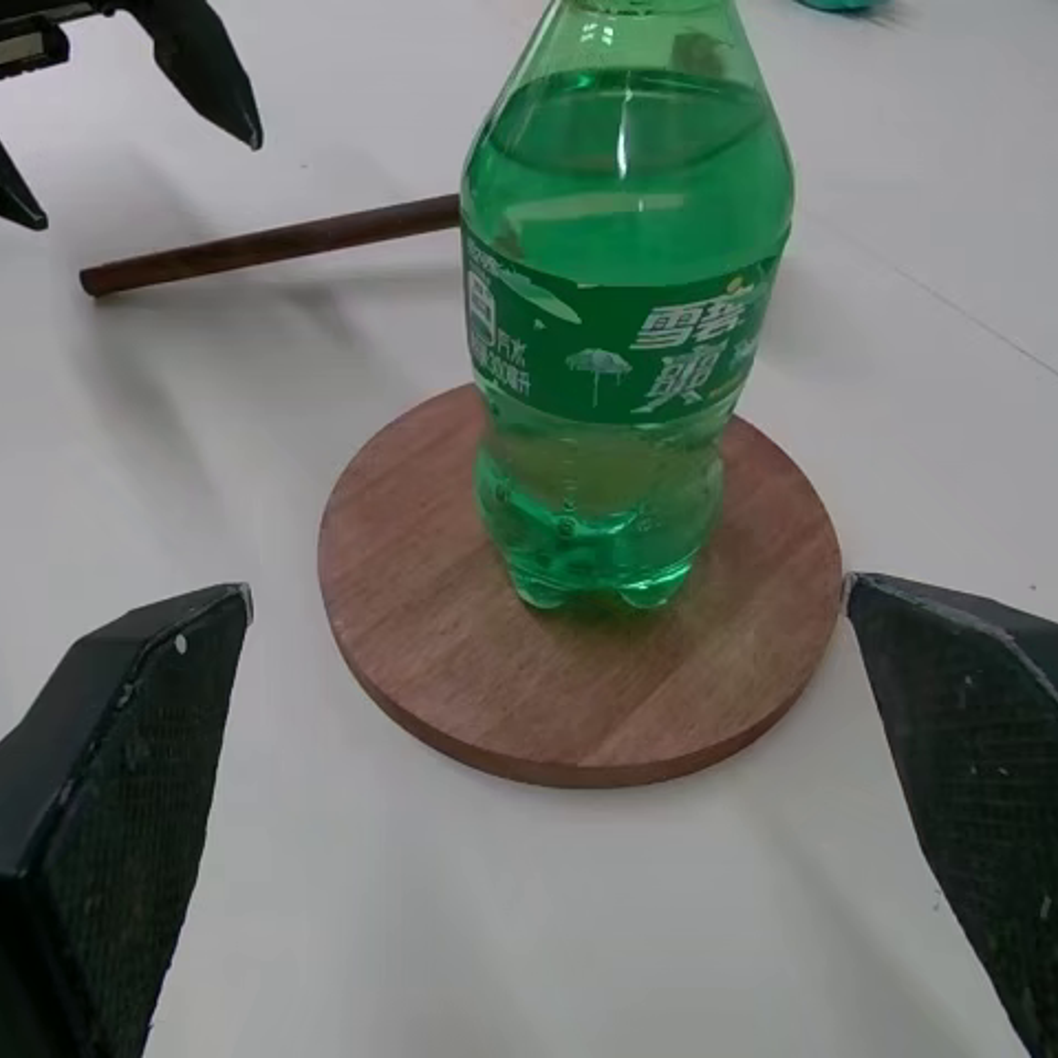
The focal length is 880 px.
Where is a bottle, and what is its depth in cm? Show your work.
Location: (622, 331)
Opposite edges: (466, 305), (765, 305)
Size in pixels = 765 - 466 = 299 px
Actual size ≈ 5.4 cm
Depth = focal length * actual size / size in pixels = 880 * 5.4 / 299 = 15.9 cm
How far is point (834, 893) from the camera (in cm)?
18.3
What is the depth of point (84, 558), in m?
0.251
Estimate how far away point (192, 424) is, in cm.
28.6
